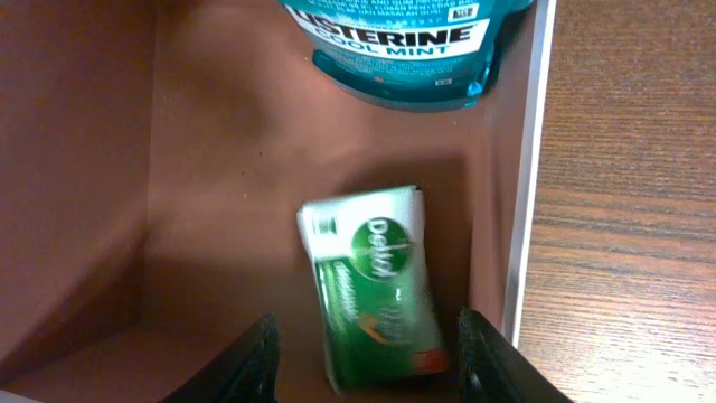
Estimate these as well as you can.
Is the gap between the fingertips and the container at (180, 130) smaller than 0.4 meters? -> yes
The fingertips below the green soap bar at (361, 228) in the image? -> Yes.
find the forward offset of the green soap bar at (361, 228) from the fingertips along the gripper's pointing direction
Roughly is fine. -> About 0.08 meters along the axis.
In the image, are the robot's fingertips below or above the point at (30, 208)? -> In the image, the robot's fingertips are below the point at (30, 208).
